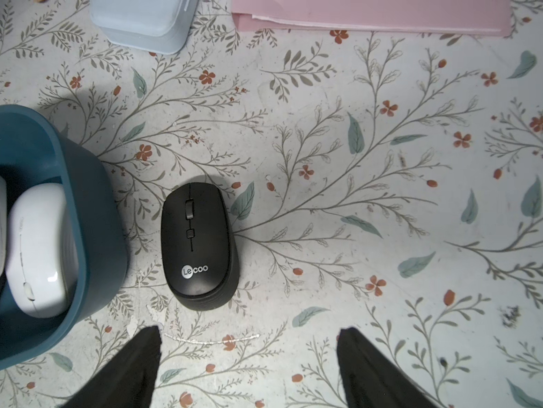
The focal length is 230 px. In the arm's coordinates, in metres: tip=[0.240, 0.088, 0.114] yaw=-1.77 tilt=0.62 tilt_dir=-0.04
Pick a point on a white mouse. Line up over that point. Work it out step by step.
White mouse: pixel (41, 264)
Spot straight below the gripper: (266, 288)
Offset right in the picture ≈ -0.181 m
Offset up in the picture ≈ 0.018 m
Picture right, in the arm's axes = (cos(yaw), sin(yaw)) = (cos(-1.77), sin(-1.77)) = (-0.198, -0.980)
Picture up, in the arm's axes = (-sin(yaw), cos(yaw)) = (0.980, -0.198)
Move = offset right × picture right + offset up × picture up = -0.181 × (-0.198, -0.980) + 0.018 × (0.980, -0.198) = (0.053, 0.174) m
Goal = tip + move = (0.240, 0.088) + (0.053, 0.174) = (0.293, 0.262) m
Distance to move = √(0.053² + 0.174²) = 0.182 m
Lined up to begin with (within 0.02 m)? 0.182 ≥ 0.02, so no
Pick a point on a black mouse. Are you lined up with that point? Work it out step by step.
Black mouse: pixel (199, 254)
Spot straight below the gripper: (266, 288)
Offset right in the picture ≈ -0.049 m
Offset up in the picture ≈ 0.028 m
Picture right, in the arm's axes = (cos(yaw), sin(yaw)) = (cos(-1.77), sin(-1.77)) = (-0.198, -0.980)
Picture up, in the arm's axes = (-sin(yaw), cos(yaw)) = (0.980, -0.198)
Move = offset right × picture right + offset up × picture up = -0.049 × (-0.198, -0.980) + 0.028 × (0.980, -0.198) = (0.037, 0.042) m
Goal = tip + move = (0.240, 0.088) + (0.037, 0.042) = (0.277, 0.130) m
Distance to move = √(0.037² + 0.042²) = 0.056 m
Lined up (within 0.02 m)? 0.056 ≥ 0.02, so no
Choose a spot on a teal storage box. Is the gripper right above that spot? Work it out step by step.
Teal storage box: pixel (8, 140)
Spot straight below the gripper: (266, 288)
Offset right in the picture ≈ -0.212 m
Offset up in the picture ≈ 0.113 m
Picture right, in the arm's axes = (cos(yaw), sin(yaw)) = (cos(-1.77), sin(-1.77)) = (-0.198, -0.980)
Picture up, in the arm's axes = (-sin(yaw), cos(yaw)) = (0.980, -0.198)
Move = offset right × picture right + offset up × picture up = -0.212 × (-0.198, -0.980) + 0.113 × (0.980, -0.198) = (0.153, 0.185) m
Goal = tip + move = (0.240, 0.088) + (0.153, 0.185) = (0.393, 0.273) m
Distance to move = √(0.153² + 0.185²) = 0.240 m
Lined up (within 0.02 m)? 0.240 ≥ 0.02, so no
